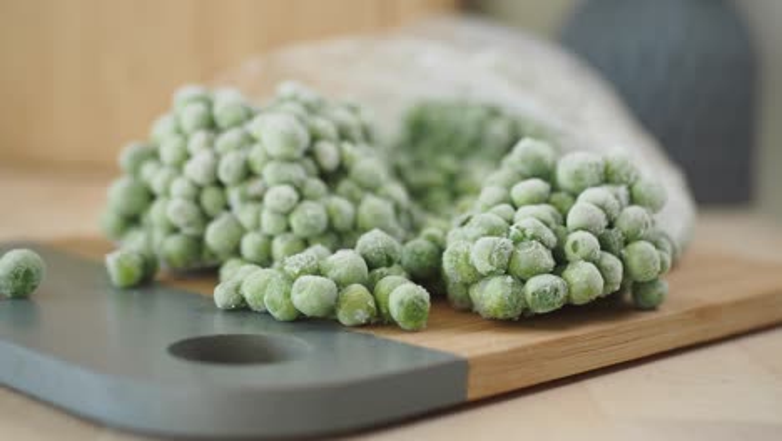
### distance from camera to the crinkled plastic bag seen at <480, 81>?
40.7 cm.

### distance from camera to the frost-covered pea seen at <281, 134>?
31.9 cm.

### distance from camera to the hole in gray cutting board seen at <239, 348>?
28.4 cm.

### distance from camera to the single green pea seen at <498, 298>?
28.6 cm.

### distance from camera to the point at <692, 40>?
47.1 cm.

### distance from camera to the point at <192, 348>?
28.1 cm.

